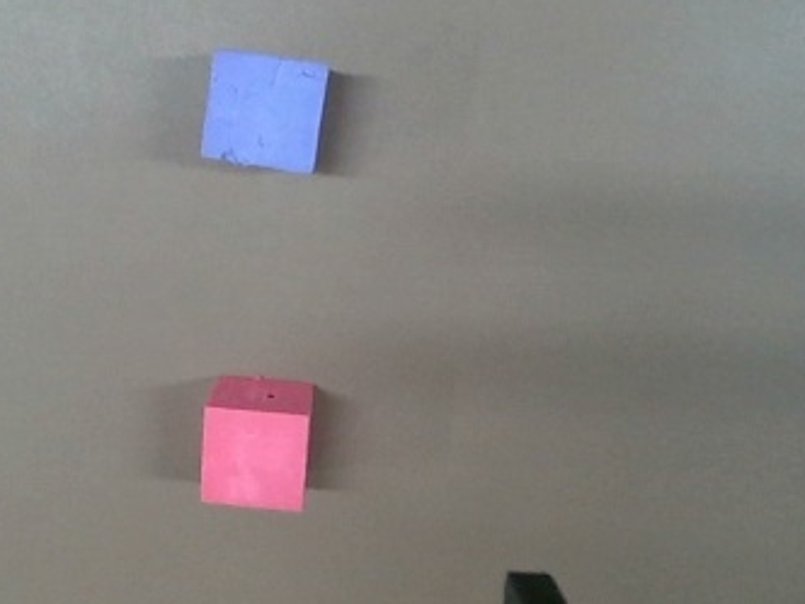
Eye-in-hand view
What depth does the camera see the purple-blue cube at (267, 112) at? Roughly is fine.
Looks like 50 centimeters.
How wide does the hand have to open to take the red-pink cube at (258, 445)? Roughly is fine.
roughly 6 centimeters
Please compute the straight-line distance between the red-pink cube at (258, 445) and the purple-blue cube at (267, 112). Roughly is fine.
Roughly 19 centimeters in a straight line.
